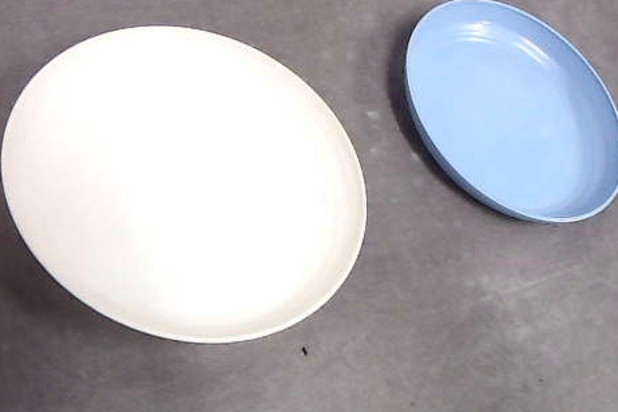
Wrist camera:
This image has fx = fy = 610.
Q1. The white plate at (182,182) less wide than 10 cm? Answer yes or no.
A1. no

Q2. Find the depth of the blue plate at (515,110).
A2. Roughly 49.5 cm from the viewpoint.

